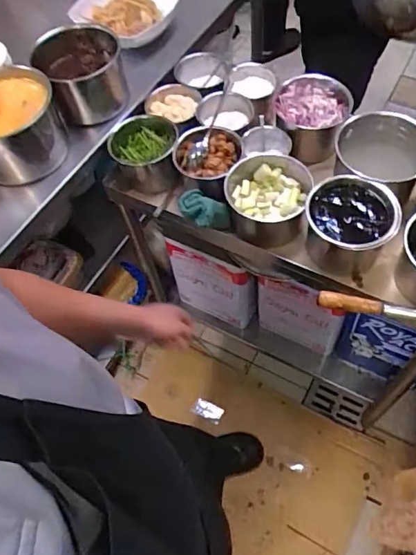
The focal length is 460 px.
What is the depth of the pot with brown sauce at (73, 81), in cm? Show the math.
Opposite edges: (79, 23), (79, 127)
Actual size: about 21.1 cm
Size in the image = 127 - 23 = 104 px
Distance from the camera = focal length * actual size / size in the image = 460 * 21.1 / 104 = 93.3 cm
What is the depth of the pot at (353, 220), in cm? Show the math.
Opposite edges: (353, 175), (353, 277)
Actual size: about 18.2 cm
Size in the image = 277 - 175 = 102 px
Distance from the camera = focal length * actual size / size in the image = 460 * 18.2 / 102 = 82.1 cm
